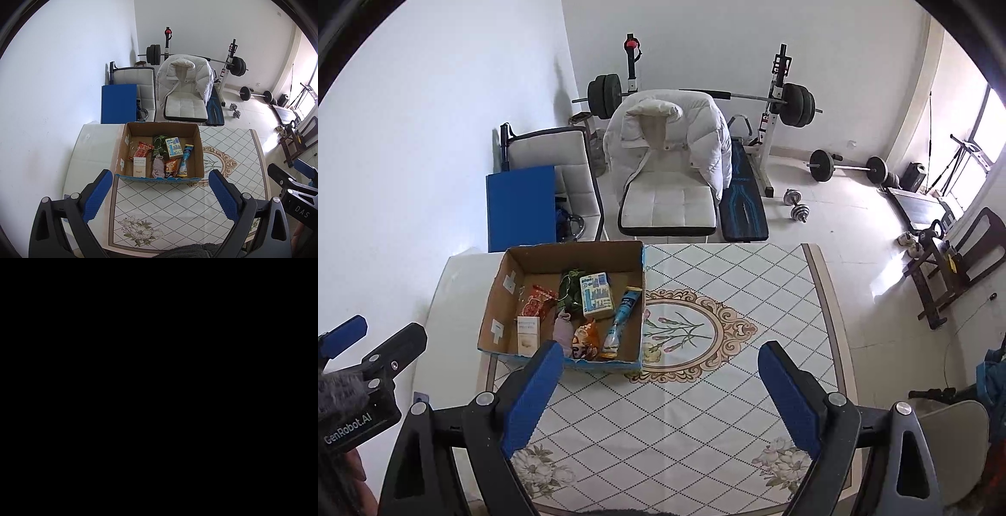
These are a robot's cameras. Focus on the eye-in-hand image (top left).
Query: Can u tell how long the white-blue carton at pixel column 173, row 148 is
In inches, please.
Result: 3.8
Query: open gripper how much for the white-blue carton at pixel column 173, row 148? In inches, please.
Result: 2.5
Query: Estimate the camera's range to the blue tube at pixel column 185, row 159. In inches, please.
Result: 20.8
